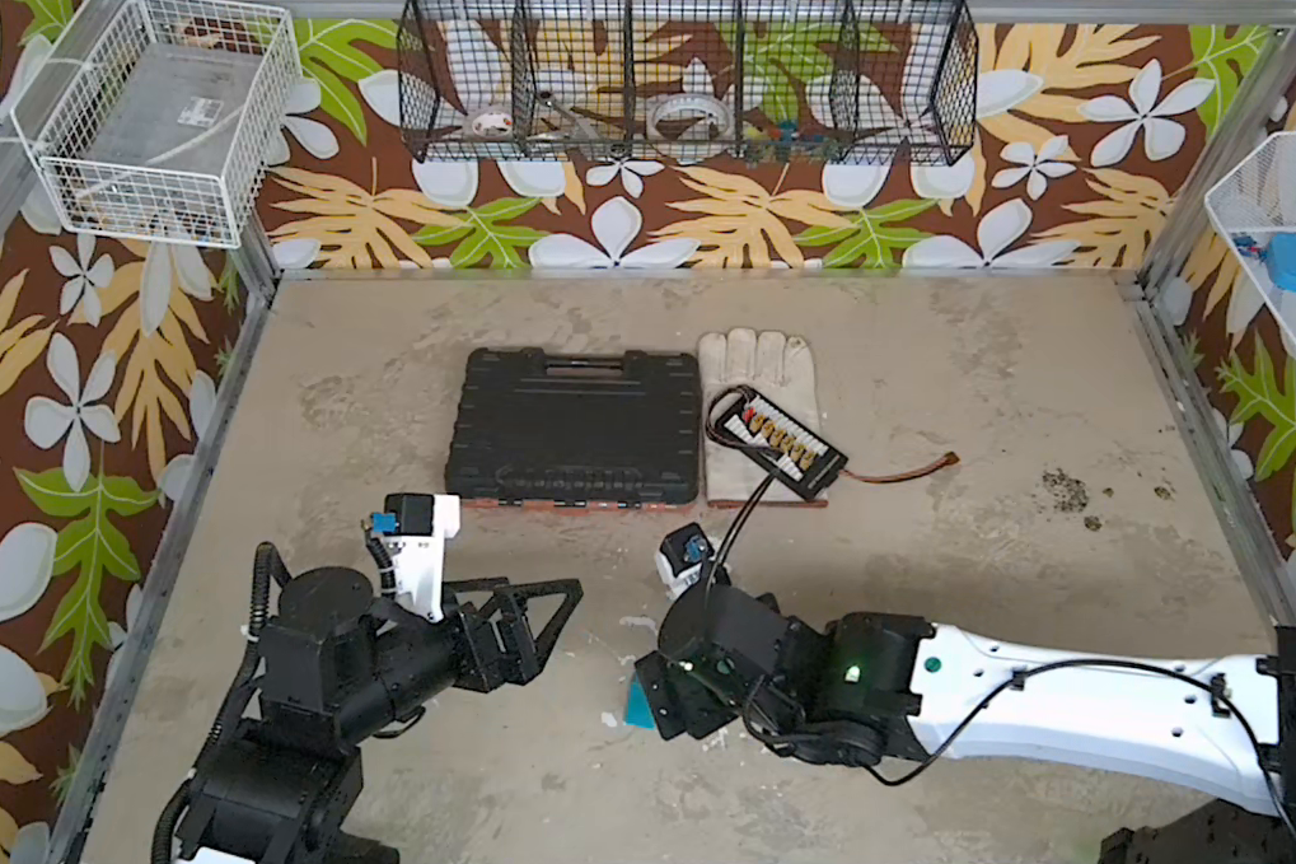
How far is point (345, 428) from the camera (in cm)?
107.9
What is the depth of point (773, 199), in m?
1.18
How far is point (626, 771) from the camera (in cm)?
84.7
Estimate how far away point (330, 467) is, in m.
1.04
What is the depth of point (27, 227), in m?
0.80
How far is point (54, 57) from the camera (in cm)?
81.0
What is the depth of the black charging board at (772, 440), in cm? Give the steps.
Endpoints: (710, 399), (835, 480)
Real size ≈ 16.7 cm
Size in pixels = √((835 - 710)² + (480 - 399)²) = 149 px
Focal length ≈ 930 px
Distance = focal length × real size / size in pixels = 930 × 16.7 / 149 = 104.2 cm
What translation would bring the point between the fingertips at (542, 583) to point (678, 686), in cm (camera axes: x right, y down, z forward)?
10.7, 6.3, -5.5
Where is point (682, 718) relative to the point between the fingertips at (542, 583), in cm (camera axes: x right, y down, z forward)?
11.0, 8.7, -5.5
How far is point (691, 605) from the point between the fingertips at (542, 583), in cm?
17.4
